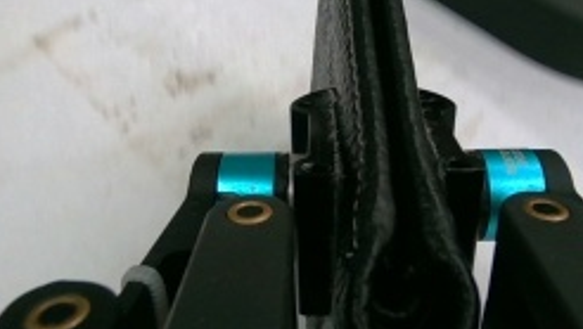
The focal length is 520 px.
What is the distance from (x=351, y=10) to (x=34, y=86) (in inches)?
6.72

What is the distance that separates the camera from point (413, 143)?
80 millimetres

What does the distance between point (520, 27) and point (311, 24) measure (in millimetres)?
92

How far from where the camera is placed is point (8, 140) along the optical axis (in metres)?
0.20

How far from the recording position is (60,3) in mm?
256

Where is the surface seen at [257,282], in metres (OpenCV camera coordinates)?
(-0.004, 0.014, 0.062)

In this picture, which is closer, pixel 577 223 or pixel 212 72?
pixel 577 223

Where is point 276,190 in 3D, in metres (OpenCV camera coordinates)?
(-0.003, 0.005, 0.091)

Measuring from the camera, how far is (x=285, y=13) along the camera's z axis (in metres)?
0.24

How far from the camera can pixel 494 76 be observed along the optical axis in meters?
0.21

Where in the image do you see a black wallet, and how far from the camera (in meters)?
[370,55], 0.092 meters

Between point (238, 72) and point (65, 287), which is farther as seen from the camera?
point (238, 72)

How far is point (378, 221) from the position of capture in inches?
2.83

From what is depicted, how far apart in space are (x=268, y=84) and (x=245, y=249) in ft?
0.51

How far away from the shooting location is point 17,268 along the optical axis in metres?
0.17

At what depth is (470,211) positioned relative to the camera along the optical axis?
0.277 ft

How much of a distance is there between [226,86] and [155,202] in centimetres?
6.0

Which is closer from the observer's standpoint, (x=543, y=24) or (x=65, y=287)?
(x=65, y=287)
